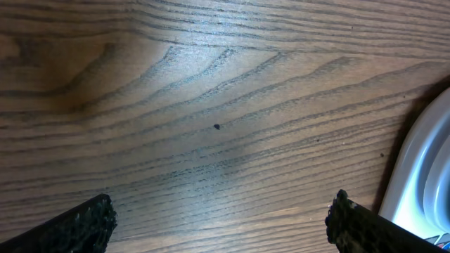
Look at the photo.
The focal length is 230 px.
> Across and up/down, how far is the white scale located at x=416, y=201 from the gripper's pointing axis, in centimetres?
16.9 right, 7.5 down
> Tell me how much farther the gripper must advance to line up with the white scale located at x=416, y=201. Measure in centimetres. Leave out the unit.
8.1
